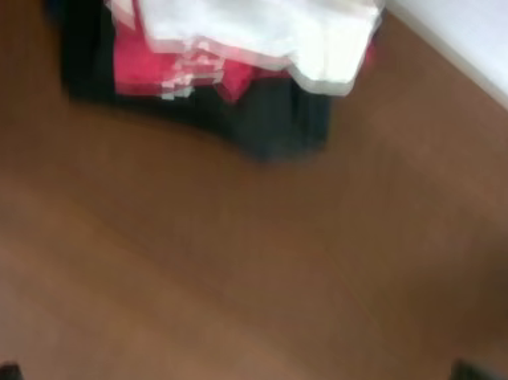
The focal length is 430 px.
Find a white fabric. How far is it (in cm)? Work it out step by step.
Location: (305, 32)
Endpoints: (150, 44), (366, 44)
Size in the image = 366 - 150 = 216 px
Actual size ≈ 18.3 cm
Distance = focal length * actual size / size in the image = 430 * 18.3 / 216 = 36.4 cm
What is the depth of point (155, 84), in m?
0.383
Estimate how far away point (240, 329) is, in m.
0.454
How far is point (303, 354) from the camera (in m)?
0.467
